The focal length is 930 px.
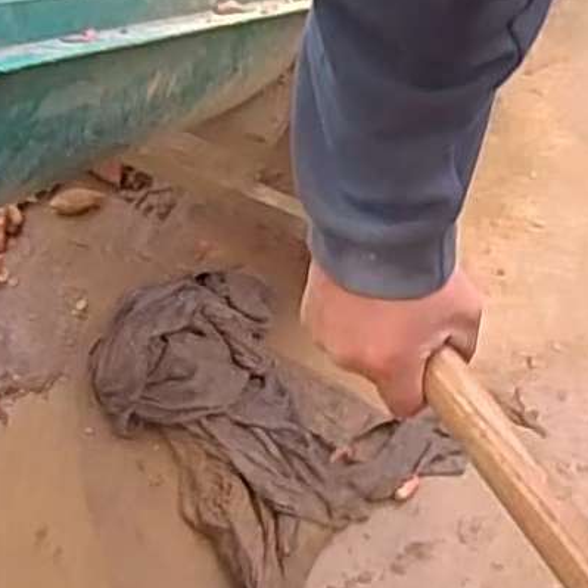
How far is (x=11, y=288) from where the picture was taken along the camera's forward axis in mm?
1711

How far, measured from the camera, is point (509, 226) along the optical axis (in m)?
1.957

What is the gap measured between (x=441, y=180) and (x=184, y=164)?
51.60 inches

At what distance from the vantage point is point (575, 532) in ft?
1.699

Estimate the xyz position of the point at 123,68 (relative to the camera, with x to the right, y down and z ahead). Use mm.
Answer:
(-167, -214, 927)

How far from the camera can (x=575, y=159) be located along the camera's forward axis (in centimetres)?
211.8

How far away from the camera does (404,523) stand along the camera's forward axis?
1421 millimetres

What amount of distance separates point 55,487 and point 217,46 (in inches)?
27.89

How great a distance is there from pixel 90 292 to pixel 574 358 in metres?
0.863

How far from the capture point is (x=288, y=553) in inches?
52.10

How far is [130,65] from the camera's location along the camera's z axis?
93.8cm

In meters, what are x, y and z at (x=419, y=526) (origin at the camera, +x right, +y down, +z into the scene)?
(0.190, 0.354, 1.419)

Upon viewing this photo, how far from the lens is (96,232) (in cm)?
185.4

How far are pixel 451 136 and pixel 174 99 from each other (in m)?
0.648

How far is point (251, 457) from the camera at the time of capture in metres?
1.431

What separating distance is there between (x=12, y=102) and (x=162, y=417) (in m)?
0.776

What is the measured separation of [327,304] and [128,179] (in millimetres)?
1413

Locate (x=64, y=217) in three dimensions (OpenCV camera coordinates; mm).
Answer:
(-459, -152, 1861)
